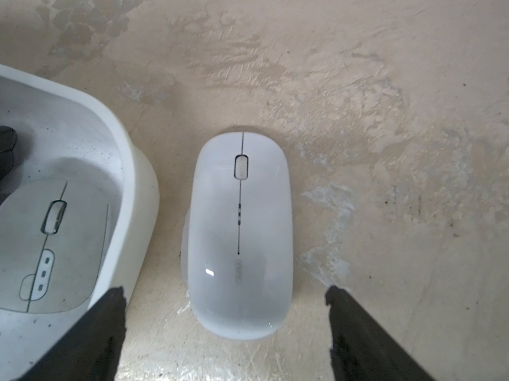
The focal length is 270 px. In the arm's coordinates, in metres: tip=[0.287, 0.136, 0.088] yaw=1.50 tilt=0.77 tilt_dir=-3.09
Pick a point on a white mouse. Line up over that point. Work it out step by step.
White mouse: at (242, 231)
Going straight down, the gripper lands at: (237, 286)
Offset right in the image ≈ 0.002 m
Offset up in the image ≈ 0.025 m
Image right, in the arm's axes = (cos(yaw), sin(yaw)) = (cos(1.50), sin(1.50)) = (0.071, 0.997)
Image up, in the arm's axes = (-sin(yaw), cos(yaw)) = (-0.997, 0.071)
Move = offset right × image right + offset up × image up = 0.002 × (0.071, 0.997) + 0.025 × (-0.997, 0.071) = (-0.025, 0.004) m
New position = tip + move = (0.287, 0.136) + (-0.025, 0.004) = (0.262, 0.140) m
Distance to move = √((-0.025)² + 0.004²) = 0.025 m
Already lined up (within 0.02 m)? 0.025 ≥ 0.02, so no
